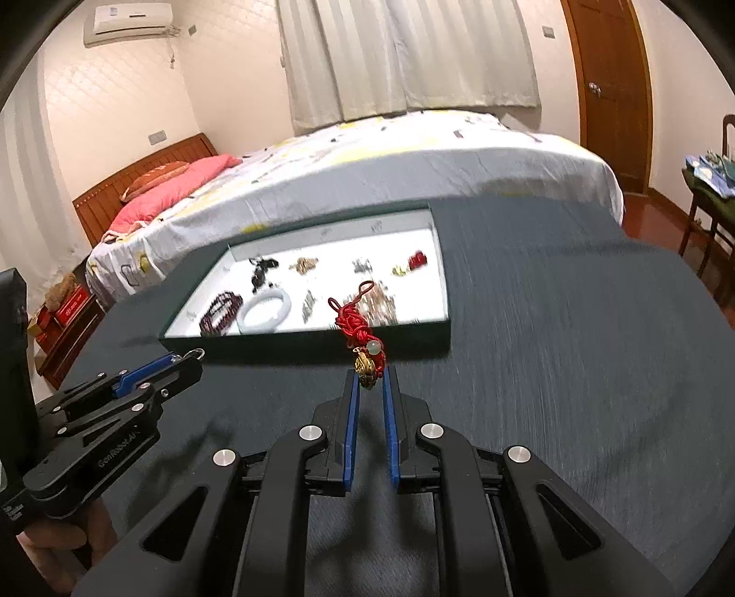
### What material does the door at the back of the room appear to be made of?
The door appears to be made of wood.

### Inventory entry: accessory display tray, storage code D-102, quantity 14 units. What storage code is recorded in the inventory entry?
D-102

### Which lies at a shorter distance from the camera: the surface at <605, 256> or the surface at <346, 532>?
the surface at <346, 532>

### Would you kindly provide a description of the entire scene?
In the foreground, a gripper with blue-lined jaws holds a red knotted ornament above a dark cloth-covered surface, while a second gripper is visible at the left. A white-lined tray containing bracelets and other small trinkets rests on the cloth. Behind it are a bed with a patterned cover and a red pillow, pale curtains, a wall-mounted air conditioner and a brown door.

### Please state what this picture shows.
The picture shows a black gripper holding a red knotted cord ornament in front of a shallow tray of small accessories, with a bedroom in the background.

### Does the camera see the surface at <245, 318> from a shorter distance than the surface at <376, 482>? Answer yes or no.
no

